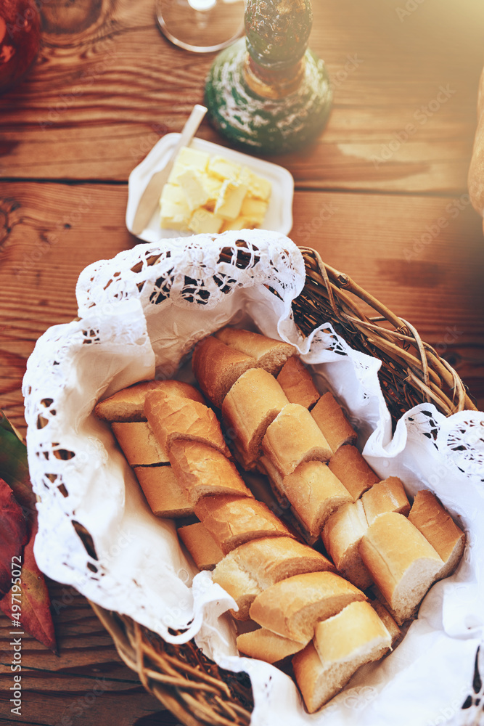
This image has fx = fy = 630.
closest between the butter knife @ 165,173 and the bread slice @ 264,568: bread slice
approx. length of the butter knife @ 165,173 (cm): 13.7
